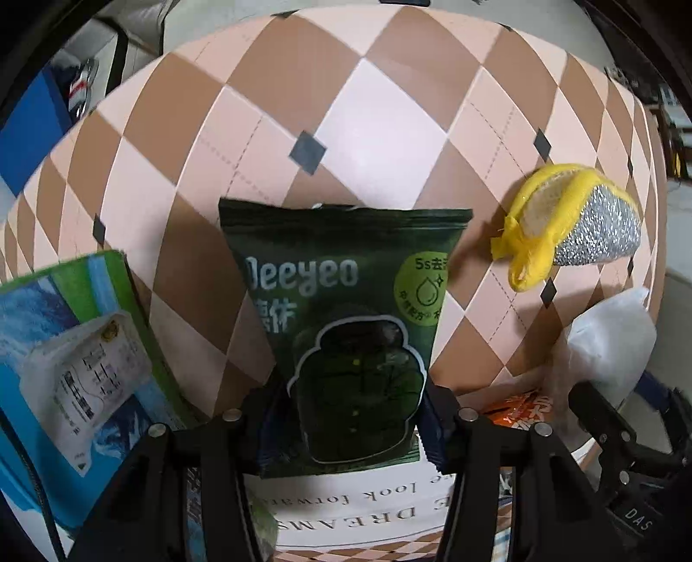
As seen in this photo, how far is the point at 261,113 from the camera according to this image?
97 millimetres

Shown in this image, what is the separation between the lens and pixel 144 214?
0.103 meters

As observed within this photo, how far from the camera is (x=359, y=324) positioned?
0.071 m

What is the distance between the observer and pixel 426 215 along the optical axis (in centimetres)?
6.9

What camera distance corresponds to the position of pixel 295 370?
75mm

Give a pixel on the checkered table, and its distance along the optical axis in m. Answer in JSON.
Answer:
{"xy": [380, 126], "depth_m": 0.102}

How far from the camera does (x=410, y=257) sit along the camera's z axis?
6.9 centimetres

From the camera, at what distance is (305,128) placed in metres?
0.101

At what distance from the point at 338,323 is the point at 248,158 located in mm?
86

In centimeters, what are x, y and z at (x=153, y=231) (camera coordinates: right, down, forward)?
(-9.6, -2.8, 10.6)

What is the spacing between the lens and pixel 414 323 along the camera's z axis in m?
0.073

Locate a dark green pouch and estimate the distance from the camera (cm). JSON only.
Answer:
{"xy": [346, 303], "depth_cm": 7.0}

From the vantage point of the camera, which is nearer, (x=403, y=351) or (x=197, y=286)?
(x=403, y=351)

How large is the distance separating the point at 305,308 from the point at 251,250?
21 millimetres

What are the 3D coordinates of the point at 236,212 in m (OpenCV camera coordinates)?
(-0.029, -0.020, 0.065)

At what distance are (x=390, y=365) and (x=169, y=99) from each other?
0.160 metres

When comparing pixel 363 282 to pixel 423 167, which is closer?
pixel 363 282

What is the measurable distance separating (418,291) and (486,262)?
76mm

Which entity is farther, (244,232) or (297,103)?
(297,103)
